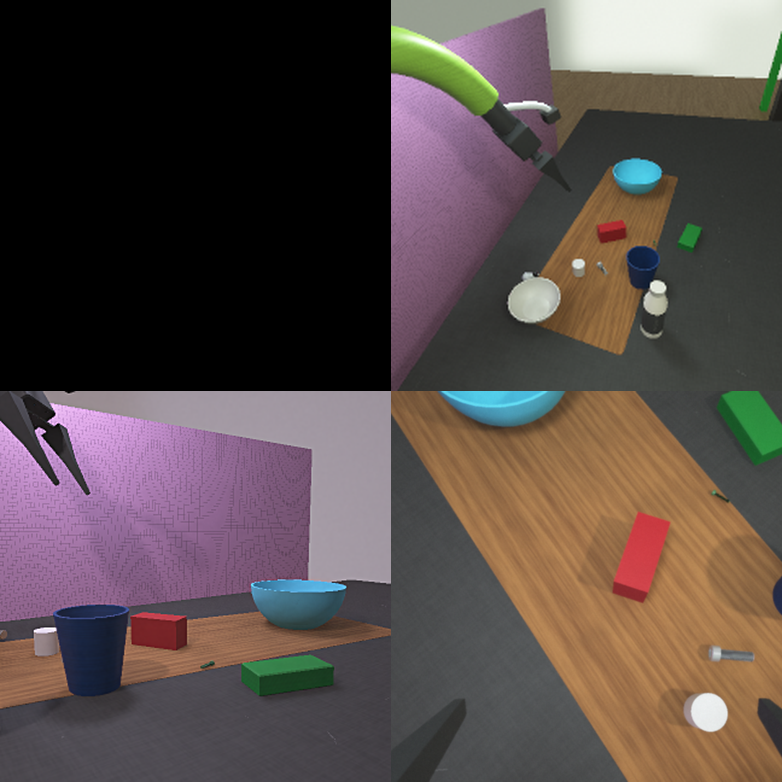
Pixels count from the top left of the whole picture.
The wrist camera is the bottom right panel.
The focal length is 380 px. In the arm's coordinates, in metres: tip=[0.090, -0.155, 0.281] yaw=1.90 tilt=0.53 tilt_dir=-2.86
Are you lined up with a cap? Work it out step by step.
Cap: at (706, 711)
Spot straight below the gripper: (604, 698)
Error right in the picture ~ 0.087 m
Error up in the picture ~ -0.011 m
Picture right, in the arm's axes = (cos(yaw), sin(yaw)) = (cos(1.90), sin(1.90)) = (-0.323, 0.946)
Picture up, in the arm's axes = (-sin(yaw), cos(yaw)) = (-0.946, -0.323)
Move = error right * picture right + error up * picture up = 0.087 * (-0.323, 0.946) + (-0.011) * (-0.946, -0.323) = (-0.018, 0.086) m
New position = tip + move = (0.090, -0.155) + (-0.018, 0.086) = (0.072, -0.069) m
Length of the move = sqrt((-0.018)**2 + 0.086**2) = 0.088 m
Lined up (within 0.02 m)? 0.088 >= 0.02, so no
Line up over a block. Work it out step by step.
Block: at (640, 557)
Spot straight below the gripper: (604, 698)
Error right in the picture ~ 0.032 m
Error up in the picture ~ 0.128 m
Picture right, in the arm's axes = (cos(yaw), sin(yaw)) = (cos(1.90), sin(1.90)) = (-0.323, 0.946)
Picture up, in the arm's axes = (-sin(yaw), cos(yaw)) = (-0.946, -0.323)
Move = error right * picture right + error up * picture up = 0.032 * (-0.323, 0.946) + 0.128 * (-0.946, -0.323) = (-0.131, -0.011) m
New position = tip + move = (0.090, -0.155) + (-0.131, -0.011) = (-0.041, -0.166) m
Length of the move = sqrt((-0.131)**2 + (-0.011)**2) = 0.131 m
Lined up before moving (within 0.02 m)? 0.131 >= 0.02, so no
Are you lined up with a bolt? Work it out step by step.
Bolt: at (729, 654)
Spot straight below the gripper: (604, 698)
Error right in the picture ~ 0.119 m
Error up in the picture ~ 0.041 m
Picture right, in the arm's axes = (cos(yaw), sin(yaw)) = (cos(1.90), sin(1.90)) = (-0.323, 0.946)
Picture up, in the arm's axes = (-sin(yaw), cos(yaw)) = (-0.946, -0.323)
Move = error right * picture right + error up * picture up = 0.119 * (-0.323, 0.946) + 0.041 * (-0.946, -0.323) = (-0.077, 0.099) m
New position = tip + move = (0.090, -0.155) + (-0.077, 0.099) = (0.013, -0.056) m
Length of the move = sqrt((-0.077)**2 + 0.099**2) = 0.125 m
Lined up (within 0.02 m)? 0.125 >= 0.02, so no
